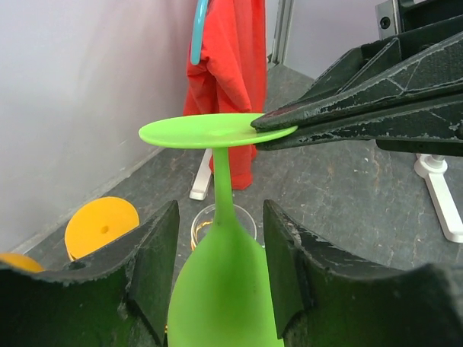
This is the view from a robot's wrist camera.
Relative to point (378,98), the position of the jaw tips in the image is lower.
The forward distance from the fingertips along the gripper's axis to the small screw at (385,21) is 75 millimetres.
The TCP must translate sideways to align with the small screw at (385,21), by 88 millimetres to the right.
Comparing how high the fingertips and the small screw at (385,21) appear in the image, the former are lower.
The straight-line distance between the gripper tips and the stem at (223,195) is 5 millimetres.
